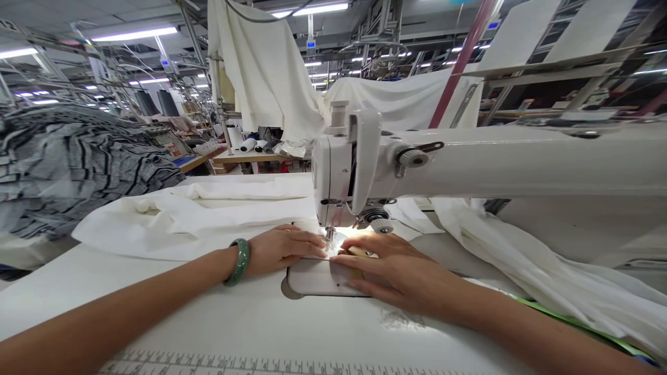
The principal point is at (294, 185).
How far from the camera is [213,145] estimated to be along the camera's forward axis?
1.034 m

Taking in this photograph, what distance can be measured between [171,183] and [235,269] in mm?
551

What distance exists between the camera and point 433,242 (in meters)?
0.252

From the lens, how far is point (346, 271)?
0.216 m

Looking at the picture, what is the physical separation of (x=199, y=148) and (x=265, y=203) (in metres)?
0.829

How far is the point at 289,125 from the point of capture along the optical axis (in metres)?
0.843

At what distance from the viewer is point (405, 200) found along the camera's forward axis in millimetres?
353

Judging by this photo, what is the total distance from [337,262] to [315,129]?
2.636 feet

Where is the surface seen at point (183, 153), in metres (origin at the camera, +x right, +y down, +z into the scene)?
(-0.634, -0.241, 0.932)

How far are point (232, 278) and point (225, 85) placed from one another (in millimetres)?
987

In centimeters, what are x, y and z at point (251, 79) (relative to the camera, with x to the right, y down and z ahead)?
(-17.0, -56.5, 65.4)

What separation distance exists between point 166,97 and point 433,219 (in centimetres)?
141.4

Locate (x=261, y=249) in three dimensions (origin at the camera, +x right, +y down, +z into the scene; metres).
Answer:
(-0.041, 0.107, 0.205)

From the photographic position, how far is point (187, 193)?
415 millimetres

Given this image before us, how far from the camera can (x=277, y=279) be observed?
0.216 m

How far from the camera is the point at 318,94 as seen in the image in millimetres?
745

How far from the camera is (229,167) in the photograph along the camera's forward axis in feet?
8.702

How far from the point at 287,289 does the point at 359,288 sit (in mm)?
87
